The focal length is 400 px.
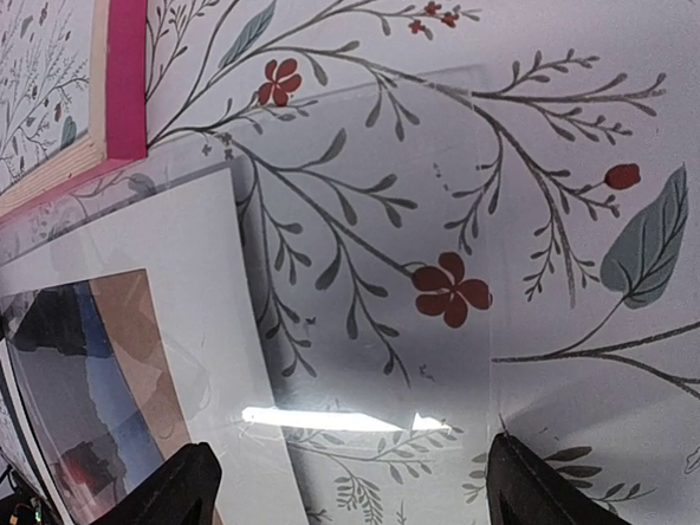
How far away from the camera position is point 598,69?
71 mm

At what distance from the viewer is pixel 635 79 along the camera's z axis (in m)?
0.07

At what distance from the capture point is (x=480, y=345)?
94 millimetres

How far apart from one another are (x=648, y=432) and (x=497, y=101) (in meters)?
0.09

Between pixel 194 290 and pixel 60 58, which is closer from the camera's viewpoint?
pixel 194 290

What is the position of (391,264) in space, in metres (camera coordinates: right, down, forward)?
(0.011, 0.000, 0.101)

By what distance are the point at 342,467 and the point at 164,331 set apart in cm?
8.4

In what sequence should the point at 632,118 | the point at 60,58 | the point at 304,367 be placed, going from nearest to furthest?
the point at 632,118 → the point at 304,367 → the point at 60,58

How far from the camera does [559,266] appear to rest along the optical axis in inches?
3.25

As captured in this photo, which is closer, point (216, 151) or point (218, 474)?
point (218, 474)

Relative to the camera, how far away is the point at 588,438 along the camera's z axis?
3.28 inches

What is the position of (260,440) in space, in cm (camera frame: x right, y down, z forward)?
(-3.2, 6.4, 13.2)

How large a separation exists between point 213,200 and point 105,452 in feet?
0.62

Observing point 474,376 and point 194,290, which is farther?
point 194,290

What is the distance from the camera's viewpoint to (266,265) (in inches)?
4.73

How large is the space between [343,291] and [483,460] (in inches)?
2.41

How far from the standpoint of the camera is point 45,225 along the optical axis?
0.20 meters

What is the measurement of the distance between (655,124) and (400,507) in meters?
0.13

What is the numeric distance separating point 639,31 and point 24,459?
70.9cm

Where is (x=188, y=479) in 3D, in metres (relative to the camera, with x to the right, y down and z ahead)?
(-0.038, 0.051, 0.080)

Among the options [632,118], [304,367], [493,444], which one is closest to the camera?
[632,118]

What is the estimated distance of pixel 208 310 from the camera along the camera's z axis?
13.3cm

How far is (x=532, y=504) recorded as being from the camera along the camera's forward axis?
0.07 metres
